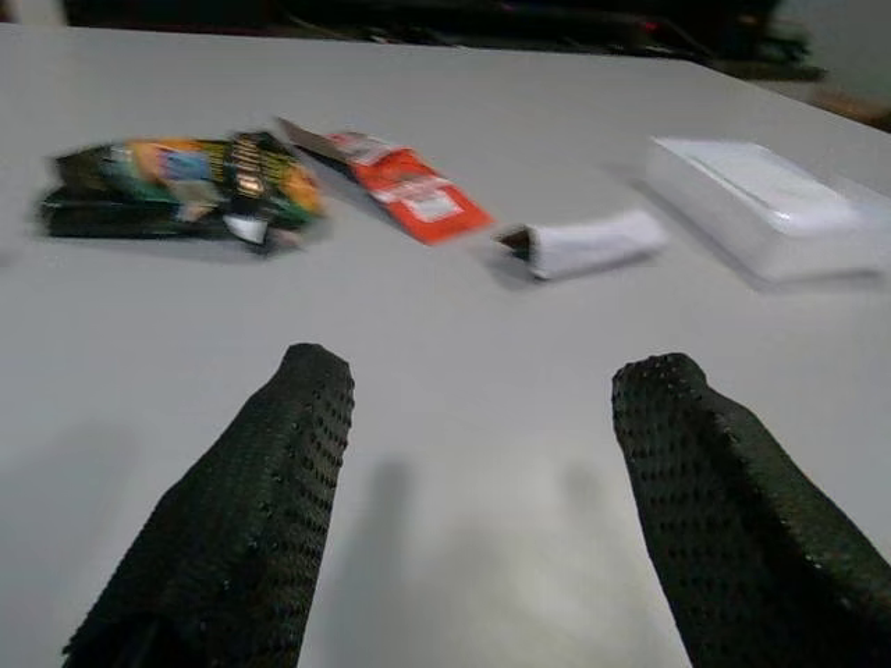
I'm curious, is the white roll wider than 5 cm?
No.
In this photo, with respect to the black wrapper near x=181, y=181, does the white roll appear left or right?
Right.
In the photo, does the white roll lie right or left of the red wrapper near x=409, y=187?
Right.
